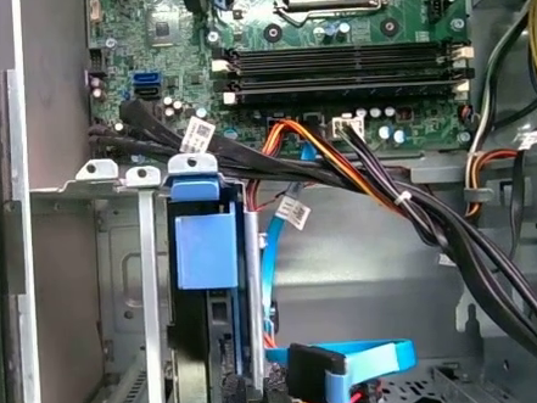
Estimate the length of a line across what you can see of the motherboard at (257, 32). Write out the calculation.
Actual size ≈ 24.3 cm
Edges: (89, 32), (466, 32)
Apparent size = 466 - 89 = 377 px
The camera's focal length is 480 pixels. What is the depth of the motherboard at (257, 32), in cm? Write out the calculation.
Distance = focal length · actual size / apparent size = 480 · 24.3 / 377 = 30.9 cm
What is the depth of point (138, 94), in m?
0.307
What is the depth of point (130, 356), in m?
0.326
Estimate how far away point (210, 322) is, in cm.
17.7
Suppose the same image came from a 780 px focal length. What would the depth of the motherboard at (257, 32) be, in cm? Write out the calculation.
Distance = focal length · actual size / apparent size = 780 · 24.3 / 377 = 50.3 cm
